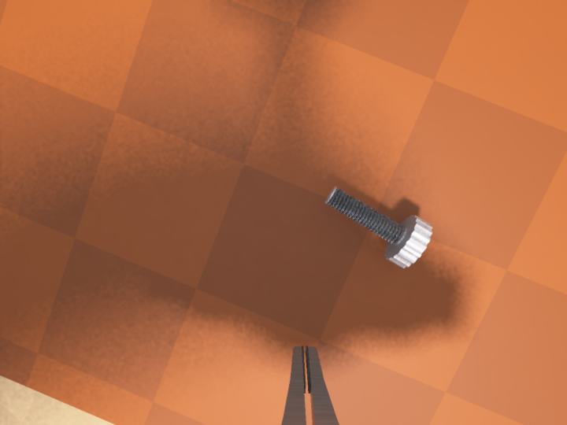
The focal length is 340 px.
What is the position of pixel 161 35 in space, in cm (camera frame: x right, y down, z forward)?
(-4.8, -7.0, 13.3)

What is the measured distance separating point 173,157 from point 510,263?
0.141 m

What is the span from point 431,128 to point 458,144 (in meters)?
0.012

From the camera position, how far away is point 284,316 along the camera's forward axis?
0.141 metres

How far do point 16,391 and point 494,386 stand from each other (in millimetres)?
210

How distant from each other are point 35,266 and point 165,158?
0.075 metres

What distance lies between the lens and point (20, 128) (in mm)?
141

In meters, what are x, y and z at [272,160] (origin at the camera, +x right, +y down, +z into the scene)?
(-0.004, -0.021, 0.135)

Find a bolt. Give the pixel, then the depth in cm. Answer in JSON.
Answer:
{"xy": [399, 236], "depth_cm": 12.3}

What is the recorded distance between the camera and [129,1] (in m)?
0.132

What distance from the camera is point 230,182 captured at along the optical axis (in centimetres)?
13.7

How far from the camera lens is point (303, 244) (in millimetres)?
138

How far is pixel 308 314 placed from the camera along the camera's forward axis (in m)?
0.141

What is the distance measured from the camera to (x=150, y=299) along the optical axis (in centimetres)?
14.5

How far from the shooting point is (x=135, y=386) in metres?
0.149
